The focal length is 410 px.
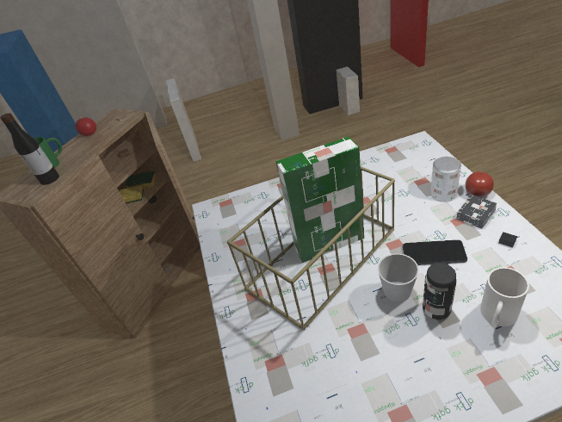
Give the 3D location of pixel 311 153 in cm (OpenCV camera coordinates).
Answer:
(7.1, -12.9, 93.1)

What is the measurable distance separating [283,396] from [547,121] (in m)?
2.38

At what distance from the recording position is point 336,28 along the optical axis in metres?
2.58

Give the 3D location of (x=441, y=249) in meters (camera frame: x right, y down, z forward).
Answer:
(0.408, 0.097, 1.030)

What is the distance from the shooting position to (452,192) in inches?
44.83

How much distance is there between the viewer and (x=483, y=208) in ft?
3.54

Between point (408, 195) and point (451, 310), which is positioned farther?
point (408, 195)

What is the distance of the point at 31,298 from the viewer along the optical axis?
2.06 metres

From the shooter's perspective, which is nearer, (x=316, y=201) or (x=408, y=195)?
(x=316, y=201)

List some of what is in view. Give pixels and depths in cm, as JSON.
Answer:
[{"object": "jar", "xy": [439, 290], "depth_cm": 82.7}, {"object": "block", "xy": [508, 239], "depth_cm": 100.3}, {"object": "can", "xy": [445, 178], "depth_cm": 110.7}, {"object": "mug", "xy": [500, 302], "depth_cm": 80.2}]

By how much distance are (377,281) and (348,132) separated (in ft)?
5.90

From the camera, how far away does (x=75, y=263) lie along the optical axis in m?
1.46

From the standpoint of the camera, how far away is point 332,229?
1.05m

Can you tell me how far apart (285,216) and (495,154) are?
5.199 ft

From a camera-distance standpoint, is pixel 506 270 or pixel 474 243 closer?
pixel 506 270

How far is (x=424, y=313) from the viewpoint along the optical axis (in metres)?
0.92

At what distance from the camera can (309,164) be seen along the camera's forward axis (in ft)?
2.96

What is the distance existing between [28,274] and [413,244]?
6.537 ft
